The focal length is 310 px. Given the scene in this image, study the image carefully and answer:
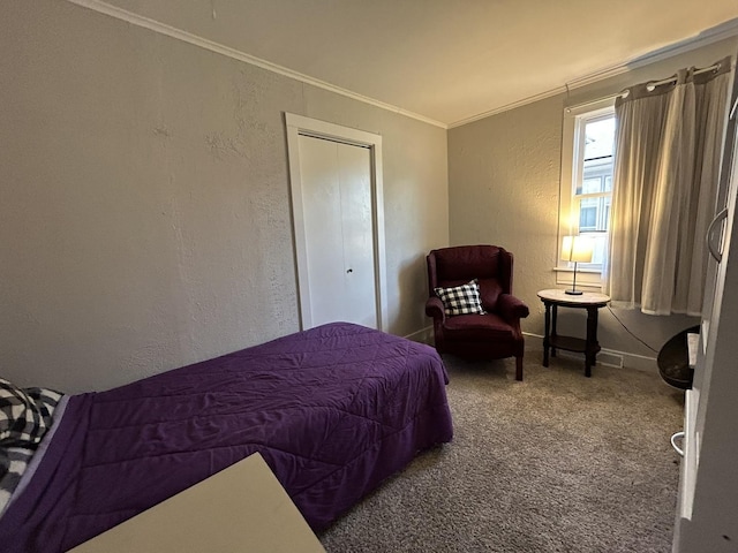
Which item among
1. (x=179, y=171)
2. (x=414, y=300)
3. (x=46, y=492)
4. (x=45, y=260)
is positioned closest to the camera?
(x=46, y=492)

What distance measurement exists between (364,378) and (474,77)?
98.0 inches

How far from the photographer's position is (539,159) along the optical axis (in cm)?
302

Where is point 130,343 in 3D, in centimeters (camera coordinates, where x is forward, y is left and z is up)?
(174, 133, -38)

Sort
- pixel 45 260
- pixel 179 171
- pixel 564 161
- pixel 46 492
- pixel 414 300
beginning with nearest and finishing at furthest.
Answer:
pixel 46 492 < pixel 45 260 < pixel 179 171 < pixel 564 161 < pixel 414 300

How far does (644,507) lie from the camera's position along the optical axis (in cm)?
138

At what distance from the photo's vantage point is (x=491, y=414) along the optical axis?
6.97ft

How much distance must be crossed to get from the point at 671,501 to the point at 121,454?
90.0 inches

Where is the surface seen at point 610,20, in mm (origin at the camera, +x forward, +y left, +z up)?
(1866, -1451, 1541)

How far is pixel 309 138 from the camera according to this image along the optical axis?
249 cm

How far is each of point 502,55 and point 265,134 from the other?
1768 millimetres

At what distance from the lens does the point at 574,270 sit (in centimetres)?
277

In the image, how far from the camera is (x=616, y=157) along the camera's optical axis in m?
2.48

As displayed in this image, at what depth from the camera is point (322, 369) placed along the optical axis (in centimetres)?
169

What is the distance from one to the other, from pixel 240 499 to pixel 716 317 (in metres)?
1.15

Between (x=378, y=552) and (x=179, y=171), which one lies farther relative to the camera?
(x=179, y=171)

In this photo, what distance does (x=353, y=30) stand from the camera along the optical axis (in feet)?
6.10

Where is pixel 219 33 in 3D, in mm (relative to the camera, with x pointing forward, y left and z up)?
(1835, 882, 1433)

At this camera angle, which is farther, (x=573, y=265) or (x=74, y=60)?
(x=573, y=265)

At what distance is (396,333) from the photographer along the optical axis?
10.8ft

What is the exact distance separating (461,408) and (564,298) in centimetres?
126

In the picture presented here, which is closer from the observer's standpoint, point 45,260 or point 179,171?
point 45,260

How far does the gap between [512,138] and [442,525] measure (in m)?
3.29
